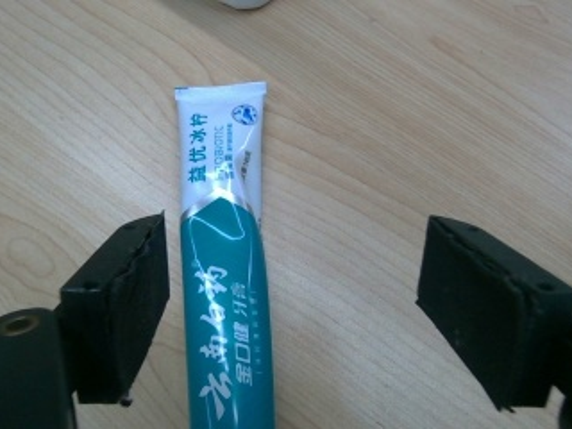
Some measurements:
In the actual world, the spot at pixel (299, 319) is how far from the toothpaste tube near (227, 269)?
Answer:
Roughly 1.6 inches
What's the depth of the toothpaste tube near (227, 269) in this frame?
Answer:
Roughly 6.0 inches
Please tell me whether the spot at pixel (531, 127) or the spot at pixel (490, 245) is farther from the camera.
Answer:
The spot at pixel (531, 127)
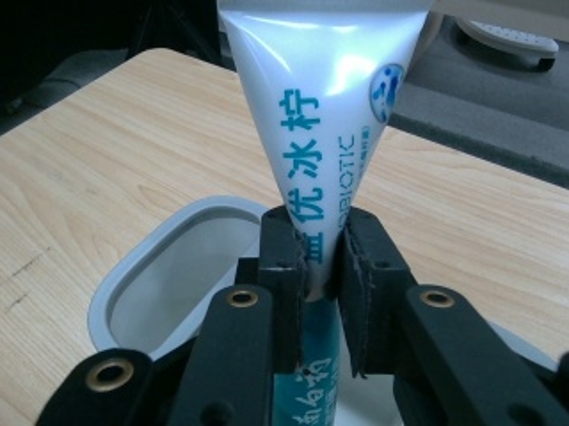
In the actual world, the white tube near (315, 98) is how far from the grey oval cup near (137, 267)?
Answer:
Roughly 3.9 inches
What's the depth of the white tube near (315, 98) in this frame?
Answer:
Roughly 2.9 inches
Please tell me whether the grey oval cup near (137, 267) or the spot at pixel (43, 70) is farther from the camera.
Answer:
The spot at pixel (43, 70)
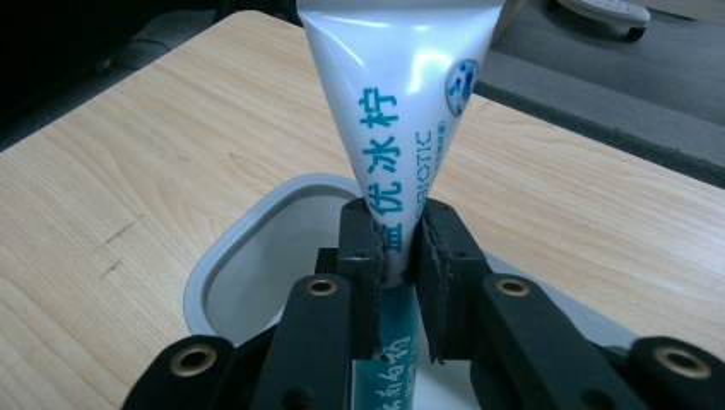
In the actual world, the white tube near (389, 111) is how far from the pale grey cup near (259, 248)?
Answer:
Roughly 3.7 inches
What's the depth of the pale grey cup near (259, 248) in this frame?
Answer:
Roughly 5.8 inches
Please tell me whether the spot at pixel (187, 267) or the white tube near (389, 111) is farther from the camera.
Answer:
The spot at pixel (187, 267)
